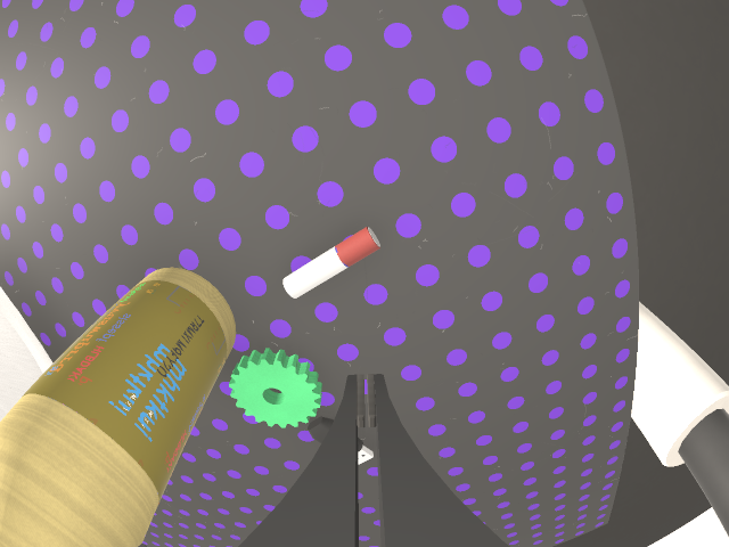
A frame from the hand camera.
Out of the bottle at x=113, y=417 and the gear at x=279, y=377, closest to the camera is the bottle.
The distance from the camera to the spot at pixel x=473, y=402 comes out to 20 cm.
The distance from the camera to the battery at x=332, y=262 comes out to 15 cm.
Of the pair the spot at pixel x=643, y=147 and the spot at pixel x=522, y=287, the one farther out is the spot at pixel x=643, y=147.
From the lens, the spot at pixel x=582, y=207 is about 15 cm away.
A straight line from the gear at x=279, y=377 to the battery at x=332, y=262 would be 7 cm long.
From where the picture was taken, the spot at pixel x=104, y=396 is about 9 cm away.
